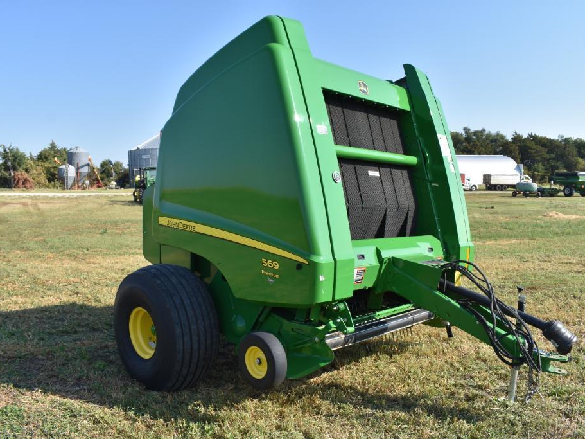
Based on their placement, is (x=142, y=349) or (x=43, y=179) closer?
(x=142, y=349)

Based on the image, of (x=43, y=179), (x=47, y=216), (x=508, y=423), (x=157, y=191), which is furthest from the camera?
(x=43, y=179)

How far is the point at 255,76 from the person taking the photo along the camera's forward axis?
3080mm

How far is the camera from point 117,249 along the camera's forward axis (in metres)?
10.3

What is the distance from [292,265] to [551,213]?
18636mm

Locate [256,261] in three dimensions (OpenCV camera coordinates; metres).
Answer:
(-0.23, 0.27, 3.01)

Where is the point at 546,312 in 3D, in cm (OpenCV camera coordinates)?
(286, 105, 529)

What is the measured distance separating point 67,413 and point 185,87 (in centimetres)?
256

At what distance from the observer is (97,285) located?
679cm

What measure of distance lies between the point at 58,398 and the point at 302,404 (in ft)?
5.47

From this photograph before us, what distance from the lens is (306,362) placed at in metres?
2.90

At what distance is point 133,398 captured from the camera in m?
3.19

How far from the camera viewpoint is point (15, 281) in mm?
6873

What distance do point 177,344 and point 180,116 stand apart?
1842 millimetres

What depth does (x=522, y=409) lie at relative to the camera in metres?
2.99

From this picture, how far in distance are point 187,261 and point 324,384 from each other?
1.41 metres

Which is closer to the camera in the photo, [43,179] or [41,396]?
[41,396]

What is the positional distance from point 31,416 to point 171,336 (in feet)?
3.13

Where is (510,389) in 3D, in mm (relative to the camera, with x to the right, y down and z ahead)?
(1390, 1082, 2993)

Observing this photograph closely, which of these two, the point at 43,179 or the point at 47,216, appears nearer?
the point at 47,216

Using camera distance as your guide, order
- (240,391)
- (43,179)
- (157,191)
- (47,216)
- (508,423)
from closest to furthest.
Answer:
(508,423) → (240,391) → (157,191) → (47,216) → (43,179)

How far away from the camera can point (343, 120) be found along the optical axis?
350 cm

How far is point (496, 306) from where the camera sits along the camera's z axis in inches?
113
